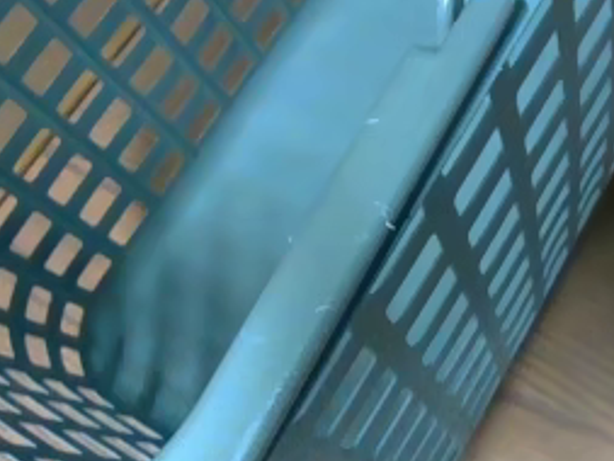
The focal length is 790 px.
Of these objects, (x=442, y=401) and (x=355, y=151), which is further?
(x=442, y=401)

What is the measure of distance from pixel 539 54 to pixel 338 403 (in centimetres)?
11.2

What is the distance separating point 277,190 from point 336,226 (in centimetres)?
32.7

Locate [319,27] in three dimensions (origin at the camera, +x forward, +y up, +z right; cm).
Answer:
(51.6, 12.6, 1.0)

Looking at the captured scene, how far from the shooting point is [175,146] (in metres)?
0.486

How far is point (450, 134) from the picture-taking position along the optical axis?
154 millimetres

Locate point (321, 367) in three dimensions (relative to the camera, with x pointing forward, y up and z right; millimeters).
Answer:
(145, -25, 3)

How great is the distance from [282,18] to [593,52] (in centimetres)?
28.1

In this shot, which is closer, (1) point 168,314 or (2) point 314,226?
(2) point 314,226

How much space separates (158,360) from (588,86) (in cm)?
28.4

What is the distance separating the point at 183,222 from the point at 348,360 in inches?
12.04

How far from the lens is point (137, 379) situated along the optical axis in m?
0.455

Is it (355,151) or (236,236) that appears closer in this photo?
(355,151)

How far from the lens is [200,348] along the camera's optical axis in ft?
1.472

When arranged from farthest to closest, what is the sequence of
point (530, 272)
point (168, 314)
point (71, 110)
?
point (168, 314) > point (71, 110) > point (530, 272)

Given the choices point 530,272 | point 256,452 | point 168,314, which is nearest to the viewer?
point 256,452

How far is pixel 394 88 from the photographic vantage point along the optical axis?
0.158m

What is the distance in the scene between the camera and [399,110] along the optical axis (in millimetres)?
155

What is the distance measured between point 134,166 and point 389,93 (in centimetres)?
33.0

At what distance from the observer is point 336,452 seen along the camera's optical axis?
8.48 inches

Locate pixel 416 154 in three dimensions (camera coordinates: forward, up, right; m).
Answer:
(0.151, 0.014, 0.021)

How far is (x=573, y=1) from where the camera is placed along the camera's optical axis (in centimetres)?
22.4

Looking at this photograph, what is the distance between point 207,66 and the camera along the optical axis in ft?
1.587
